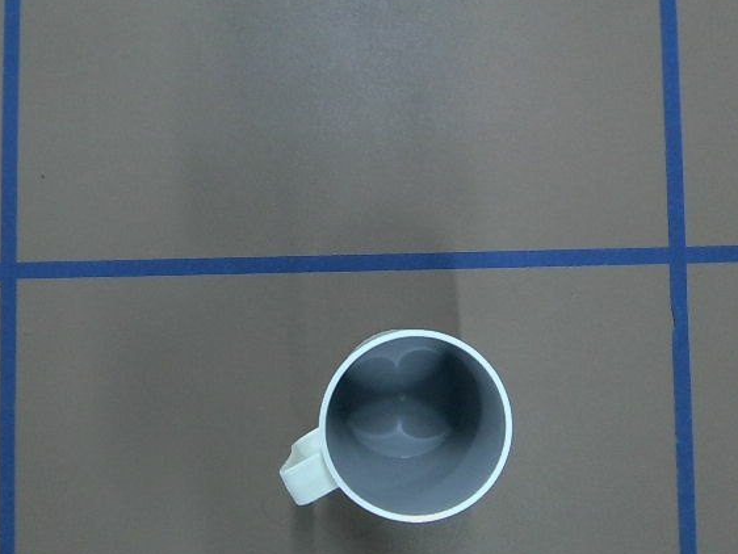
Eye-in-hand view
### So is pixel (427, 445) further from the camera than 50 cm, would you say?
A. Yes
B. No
B

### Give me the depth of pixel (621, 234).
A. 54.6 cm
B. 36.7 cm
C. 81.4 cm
B

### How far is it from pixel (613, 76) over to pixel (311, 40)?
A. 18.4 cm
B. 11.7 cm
A

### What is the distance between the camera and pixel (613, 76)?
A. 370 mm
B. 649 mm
A

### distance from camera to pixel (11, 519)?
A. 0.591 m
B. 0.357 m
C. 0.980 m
B

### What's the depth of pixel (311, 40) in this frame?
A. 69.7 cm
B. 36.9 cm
B

